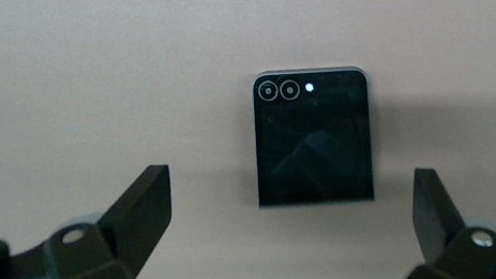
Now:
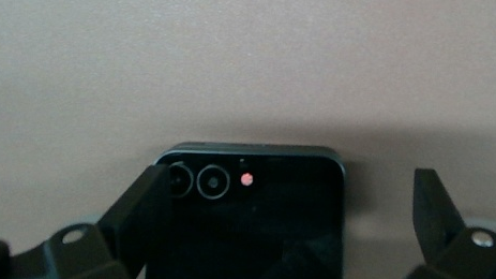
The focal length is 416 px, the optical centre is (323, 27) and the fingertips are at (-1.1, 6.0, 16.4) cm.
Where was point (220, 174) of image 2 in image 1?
[293, 85]
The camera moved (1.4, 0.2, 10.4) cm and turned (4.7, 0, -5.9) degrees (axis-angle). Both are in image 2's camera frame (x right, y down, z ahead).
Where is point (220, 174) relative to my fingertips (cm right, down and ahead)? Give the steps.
Same point in image 1: (293, 85)
Lens distortion: small
Corrected for the turn = (293, 85) rotated by (-4.7, 0, 5.9) degrees = (285, 117)
Disparity in x = 285 − 220 = 65 px
Pixels from centre = 285 − 323 = -38 px
Depth = (focal length × move right − pixels from centre × move ahead) ÷ disparity = (416 × 1.4 − (-38) × 10.4) ÷ 65 = (582.4 − (-395.2)) ÷ 65 = 977.6 ÷ 65 = 15.0 cm
Right of the camera = (x − centre x) × depth ÷ focal length = (220 − 323) × 15.0 ÷ 416 = -3.7 cm
Down from the camera = (y − centre y) × depth ÷ focal length = (174 − 27) × 15.0 ÷ 416 = 5.3 cm
Offset = (right, down, depth) − fingertips = (-3.7, 5.3, 15.0) − (-1.1, 6.0, 16.4) = (-2.6, -0.7, -1.4) cm
Is that point where the fingertips would close? maybe
